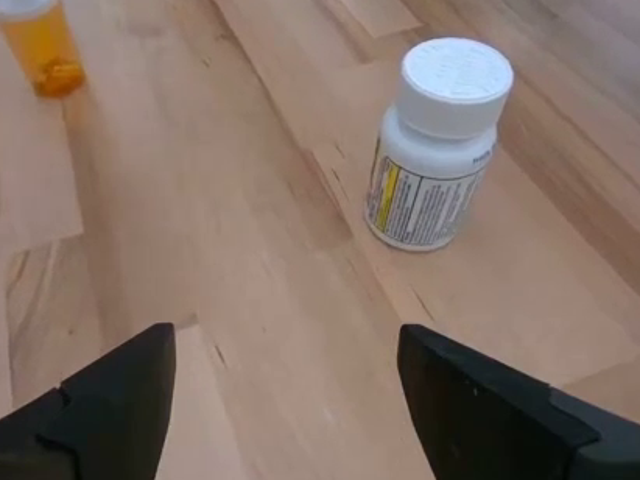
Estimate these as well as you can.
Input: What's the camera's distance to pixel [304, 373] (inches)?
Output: The camera is 9.0 in from pixel [304, 373].
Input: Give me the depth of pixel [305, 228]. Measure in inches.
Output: 11.0 in or so.
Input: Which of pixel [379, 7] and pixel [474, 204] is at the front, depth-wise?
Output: The nearer one is pixel [474, 204].
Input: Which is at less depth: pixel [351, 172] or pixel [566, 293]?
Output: pixel [566, 293]
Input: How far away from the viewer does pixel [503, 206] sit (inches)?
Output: The depth is 11.6 in.
